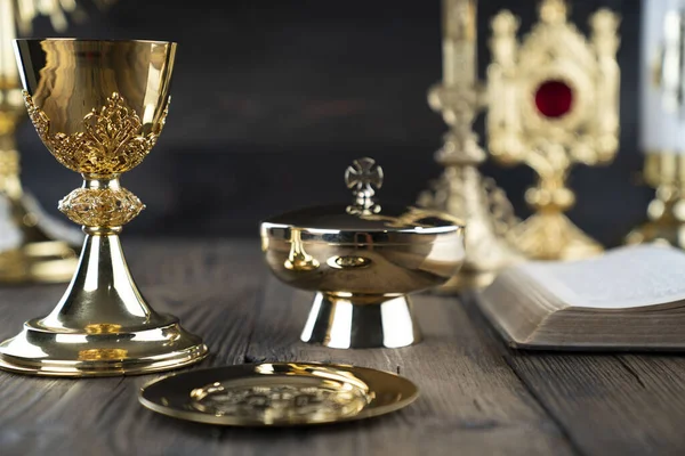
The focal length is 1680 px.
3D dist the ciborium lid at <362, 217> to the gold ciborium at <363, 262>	1.5 inches
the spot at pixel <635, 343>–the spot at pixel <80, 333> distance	14.5 inches
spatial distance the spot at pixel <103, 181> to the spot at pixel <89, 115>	2.2 inches
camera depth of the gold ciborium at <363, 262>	43.9 inches
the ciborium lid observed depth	44.8 inches
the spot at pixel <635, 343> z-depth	44.2 inches
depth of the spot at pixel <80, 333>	41.9 inches
